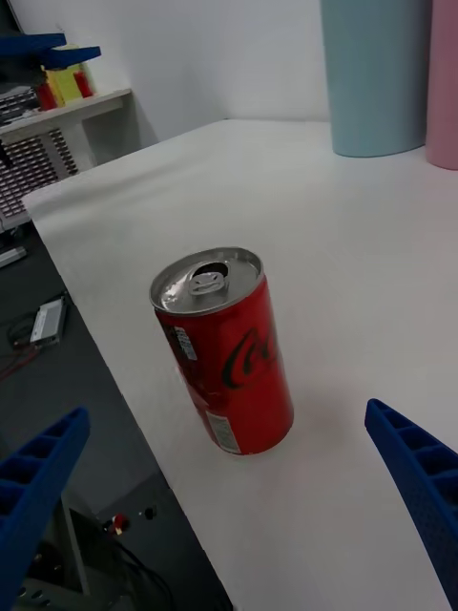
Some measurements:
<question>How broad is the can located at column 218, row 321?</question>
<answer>The true width of the can located at column 218, row 321 is 4.7 cm.</answer>
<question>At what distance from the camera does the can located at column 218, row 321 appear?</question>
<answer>From the viewpoint of this photo, the can located at column 218, row 321 is 14.9 cm away.</answer>
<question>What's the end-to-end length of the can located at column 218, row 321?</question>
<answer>Judging from the image, the can located at column 218, row 321 is about 11.0 cm long.</answer>
